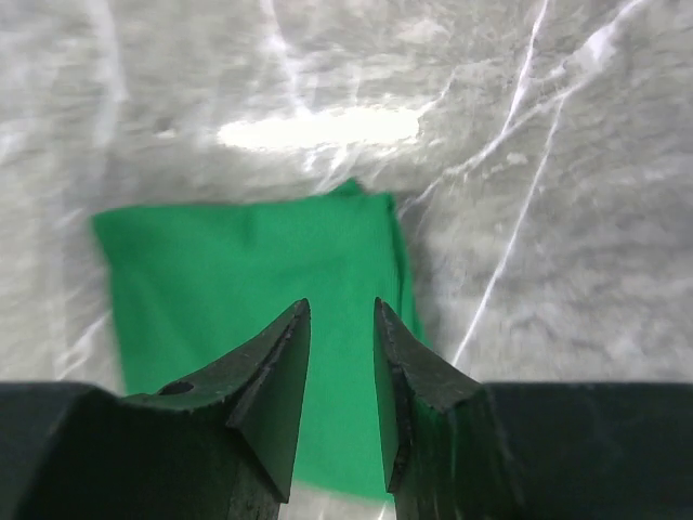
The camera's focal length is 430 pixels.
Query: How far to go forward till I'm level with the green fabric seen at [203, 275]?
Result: 7.8 cm
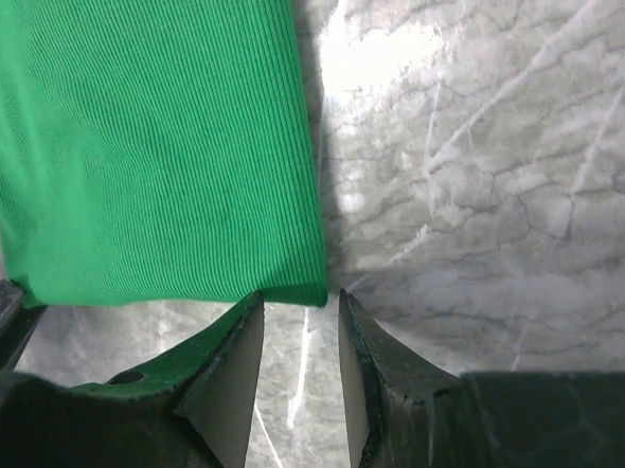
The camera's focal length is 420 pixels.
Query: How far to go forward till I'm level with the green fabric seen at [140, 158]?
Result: 4.2 cm
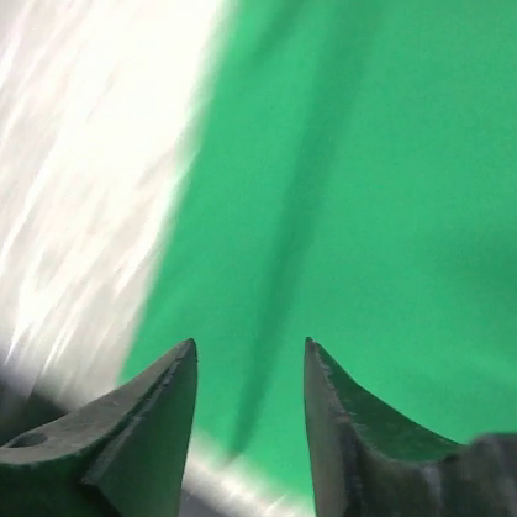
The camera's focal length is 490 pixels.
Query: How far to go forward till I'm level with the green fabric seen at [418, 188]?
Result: 12.2 cm
